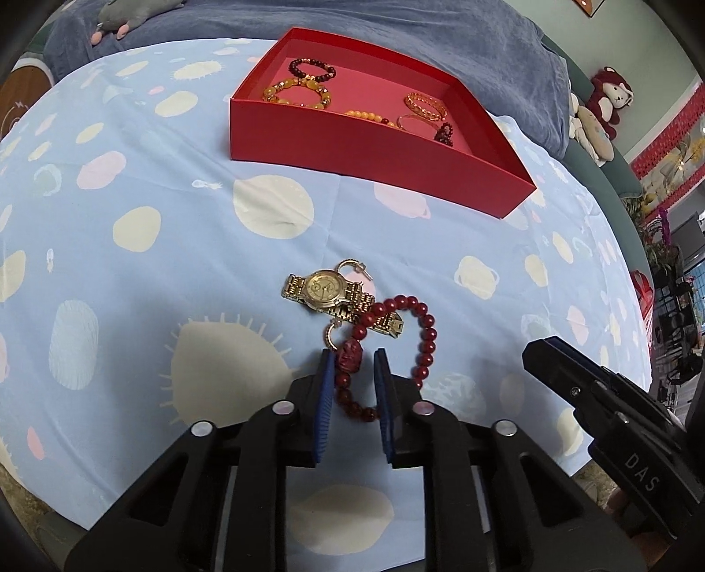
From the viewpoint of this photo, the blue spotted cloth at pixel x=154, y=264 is 4.6 inches away.
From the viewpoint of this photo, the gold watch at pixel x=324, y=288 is 5.3 inches away.
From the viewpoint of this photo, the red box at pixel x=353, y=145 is 6.2 inches away.
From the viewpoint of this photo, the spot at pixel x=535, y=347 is 4.6 inches away.
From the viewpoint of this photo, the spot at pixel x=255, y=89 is 6.4 inches away.
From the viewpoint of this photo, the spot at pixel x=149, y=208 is 5.0 inches away.
